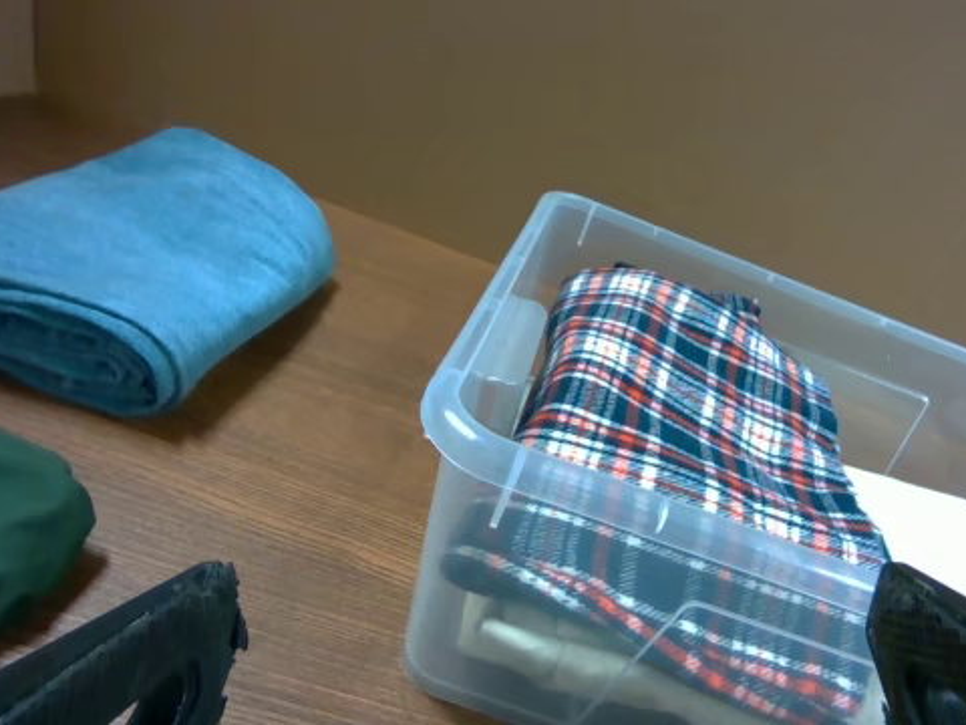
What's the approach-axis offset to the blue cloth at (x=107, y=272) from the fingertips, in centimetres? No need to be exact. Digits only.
24
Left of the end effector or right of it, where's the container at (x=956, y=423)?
right
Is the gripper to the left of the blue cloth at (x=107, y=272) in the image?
no
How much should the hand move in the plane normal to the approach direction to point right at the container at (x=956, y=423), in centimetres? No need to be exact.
27 right; 16 down
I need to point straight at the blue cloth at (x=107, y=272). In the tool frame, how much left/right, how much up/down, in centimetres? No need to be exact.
23 left; 3 down
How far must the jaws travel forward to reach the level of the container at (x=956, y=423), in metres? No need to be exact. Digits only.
0.31
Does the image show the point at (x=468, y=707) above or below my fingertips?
below
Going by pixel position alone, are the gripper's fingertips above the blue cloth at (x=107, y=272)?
no
